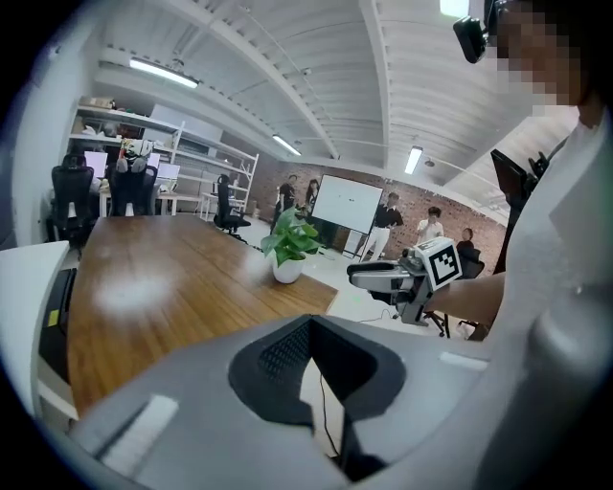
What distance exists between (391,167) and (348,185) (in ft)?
6.660

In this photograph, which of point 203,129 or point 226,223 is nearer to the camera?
point 226,223

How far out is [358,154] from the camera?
3.581 m

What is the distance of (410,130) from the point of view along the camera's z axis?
1855 millimetres

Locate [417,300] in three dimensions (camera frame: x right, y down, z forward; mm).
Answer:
(189, 100, 214)

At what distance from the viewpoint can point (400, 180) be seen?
3330mm

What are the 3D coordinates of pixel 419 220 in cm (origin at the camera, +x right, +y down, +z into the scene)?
(283.8, -63.3, 324.8)

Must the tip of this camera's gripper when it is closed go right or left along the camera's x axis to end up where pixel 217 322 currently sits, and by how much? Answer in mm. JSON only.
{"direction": "left", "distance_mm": 172}

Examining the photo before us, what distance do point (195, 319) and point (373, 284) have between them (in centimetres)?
31.8

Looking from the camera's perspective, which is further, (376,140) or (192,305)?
(376,140)

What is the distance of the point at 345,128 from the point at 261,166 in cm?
381.6

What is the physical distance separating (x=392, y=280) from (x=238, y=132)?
14.780 ft

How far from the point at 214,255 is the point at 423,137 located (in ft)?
11.031

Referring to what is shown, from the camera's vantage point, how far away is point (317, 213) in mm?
2835

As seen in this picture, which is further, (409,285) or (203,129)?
(203,129)

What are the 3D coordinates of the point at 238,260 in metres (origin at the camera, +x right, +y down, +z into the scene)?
(-0.238, 0.054, 0.458)

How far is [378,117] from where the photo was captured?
1859 mm

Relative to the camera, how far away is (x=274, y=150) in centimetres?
419.0

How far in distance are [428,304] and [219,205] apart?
2505 millimetres

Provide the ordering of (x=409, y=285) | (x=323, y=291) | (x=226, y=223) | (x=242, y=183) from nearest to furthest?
(x=409, y=285)
(x=323, y=291)
(x=226, y=223)
(x=242, y=183)

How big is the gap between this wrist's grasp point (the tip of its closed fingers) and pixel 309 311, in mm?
250

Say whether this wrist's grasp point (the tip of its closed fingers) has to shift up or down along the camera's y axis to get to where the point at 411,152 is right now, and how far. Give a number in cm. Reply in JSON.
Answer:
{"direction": "up", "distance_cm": 162.9}

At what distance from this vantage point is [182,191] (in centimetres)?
311.8

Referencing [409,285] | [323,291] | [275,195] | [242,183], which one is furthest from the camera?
[275,195]

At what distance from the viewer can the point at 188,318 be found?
196 mm

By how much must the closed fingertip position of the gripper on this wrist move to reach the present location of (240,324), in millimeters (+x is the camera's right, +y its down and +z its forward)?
(-135, 95, 124)

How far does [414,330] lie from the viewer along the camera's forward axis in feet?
4.666
